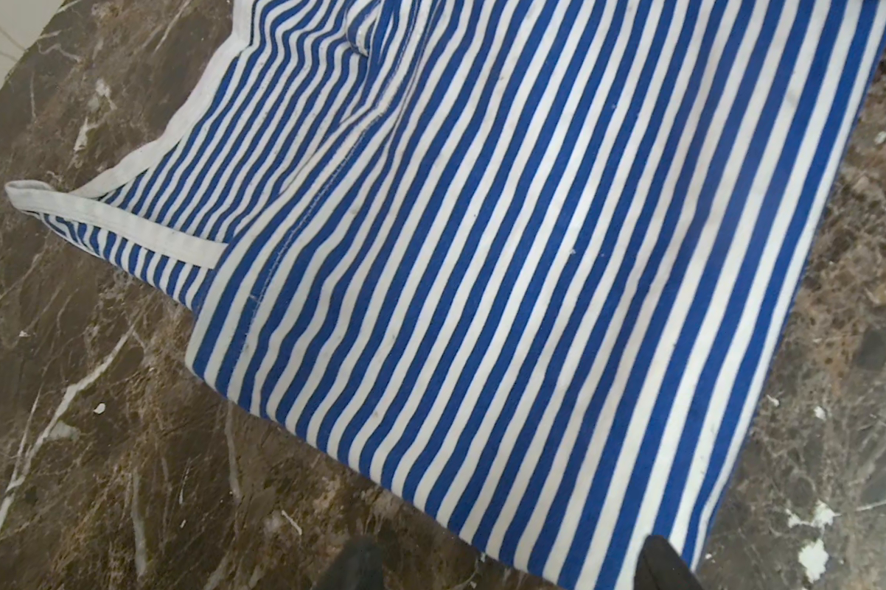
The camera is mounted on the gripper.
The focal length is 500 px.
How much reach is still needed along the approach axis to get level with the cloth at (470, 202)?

Around 12.6 centimeters

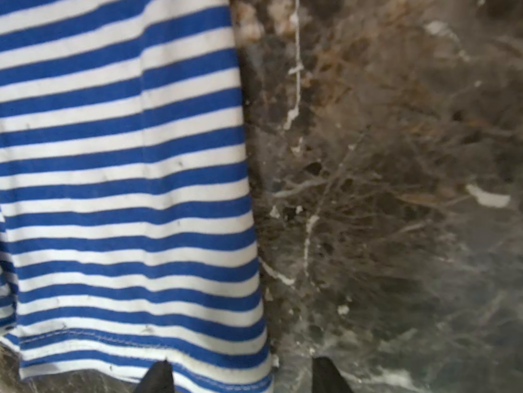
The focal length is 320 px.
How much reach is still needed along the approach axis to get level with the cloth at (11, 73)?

Around 5.1 centimeters

